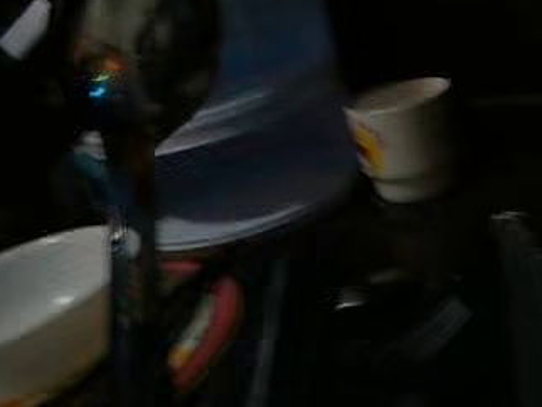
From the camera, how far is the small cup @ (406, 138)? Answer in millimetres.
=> I'd estimate 507 millimetres.
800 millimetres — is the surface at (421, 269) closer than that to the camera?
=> yes
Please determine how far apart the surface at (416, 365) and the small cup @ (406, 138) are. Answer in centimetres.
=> About 21.1 centimetres.
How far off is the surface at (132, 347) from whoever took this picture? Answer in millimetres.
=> Approximately 195 millimetres.
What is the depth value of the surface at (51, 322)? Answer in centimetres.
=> 38.9 centimetres.
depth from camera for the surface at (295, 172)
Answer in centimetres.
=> That's 56.3 centimetres.
